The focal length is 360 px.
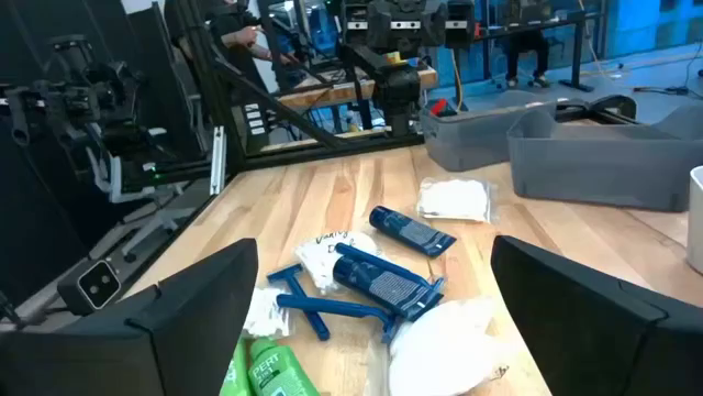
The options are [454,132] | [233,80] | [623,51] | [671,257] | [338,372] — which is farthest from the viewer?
[623,51]

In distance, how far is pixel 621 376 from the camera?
65 mm

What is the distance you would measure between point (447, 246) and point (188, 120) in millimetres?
2970

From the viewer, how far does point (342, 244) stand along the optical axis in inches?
14.89

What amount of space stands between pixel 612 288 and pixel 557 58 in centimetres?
518.9

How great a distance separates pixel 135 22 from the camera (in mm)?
2820

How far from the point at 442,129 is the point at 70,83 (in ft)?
2.056

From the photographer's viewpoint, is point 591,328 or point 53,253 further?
point 53,253

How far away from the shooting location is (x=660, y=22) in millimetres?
4052

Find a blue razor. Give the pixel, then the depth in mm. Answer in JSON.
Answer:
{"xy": [310, 299], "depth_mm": 323}

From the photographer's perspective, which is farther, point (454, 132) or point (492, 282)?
point (454, 132)

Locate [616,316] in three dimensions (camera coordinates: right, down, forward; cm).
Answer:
(4.9, 2.2, 6.5)

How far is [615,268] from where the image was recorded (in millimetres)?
318

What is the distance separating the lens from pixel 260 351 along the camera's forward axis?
10.90 inches

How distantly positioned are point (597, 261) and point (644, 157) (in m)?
0.127

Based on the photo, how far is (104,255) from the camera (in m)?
2.503

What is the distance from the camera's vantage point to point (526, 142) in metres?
0.423

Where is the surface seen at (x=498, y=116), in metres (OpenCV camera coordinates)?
(0.224, -0.121, 0.537)
